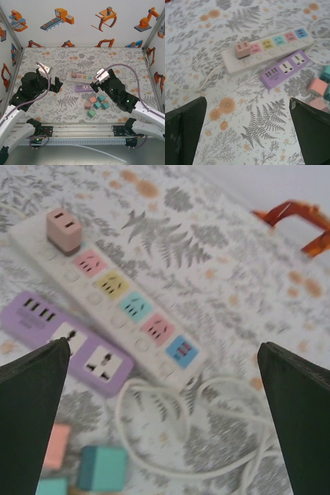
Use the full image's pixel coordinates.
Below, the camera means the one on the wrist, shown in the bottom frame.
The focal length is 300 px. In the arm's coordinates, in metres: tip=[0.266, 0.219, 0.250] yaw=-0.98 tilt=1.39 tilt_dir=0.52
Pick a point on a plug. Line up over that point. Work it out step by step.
Plug: at (63, 229)
Where the gripper would land: (96, 422)
Gap right in the picture ≈ -0.072 m
Gap up in the picture ≈ 0.201 m
Picture right, in the arm's axes = (cos(yaw), sin(yaw)) = (cos(-0.98), sin(-0.98)) = (0.557, -0.830)
Picture up, in the arm's axes = (-sin(yaw), cos(yaw)) = (0.830, 0.557)
Move = gap right × picture right + gap up × picture up = -0.072 × (0.557, -0.830) + 0.201 × (0.830, 0.557) = (0.127, 0.172) m
New position = tip + move = (0.266, 0.219) + (0.127, 0.172) = (0.393, 0.391) m
Length of the move = √(0.127² + 0.172²) = 0.214 m
Lined up before moving (within 0.02 m)? 0.214 ≥ 0.02, so no
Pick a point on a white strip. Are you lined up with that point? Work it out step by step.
White strip: at (119, 306)
Where the gripper would land: (96, 422)
Gap right in the picture ≈ 0.010 m
Gap up in the picture ≈ 0.137 m
Picture right, in the arm's axes = (cos(yaw), sin(yaw)) = (cos(-0.98), sin(-0.98)) = (0.557, -0.830)
Picture up, in the arm's axes = (-sin(yaw), cos(yaw)) = (0.830, 0.557)
Move = gap right × picture right + gap up × picture up = 0.010 × (0.557, -0.830) + 0.137 × (0.830, 0.557) = (0.119, 0.068) m
New position = tip + move = (0.266, 0.219) + (0.119, 0.068) = (0.385, 0.287) m
Length of the move = √(0.119² + 0.068²) = 0.137 m
Lined up (within 0.02 m)? 0.137 ≥ 0.02, so no
